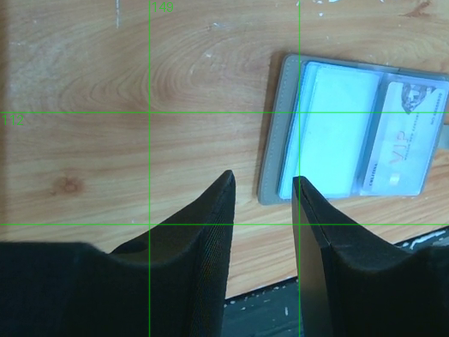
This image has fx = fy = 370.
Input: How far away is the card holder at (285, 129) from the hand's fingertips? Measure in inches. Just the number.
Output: 3.9
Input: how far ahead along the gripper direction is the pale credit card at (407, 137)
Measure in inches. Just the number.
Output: 4.0
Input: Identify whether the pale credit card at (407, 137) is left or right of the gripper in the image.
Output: right
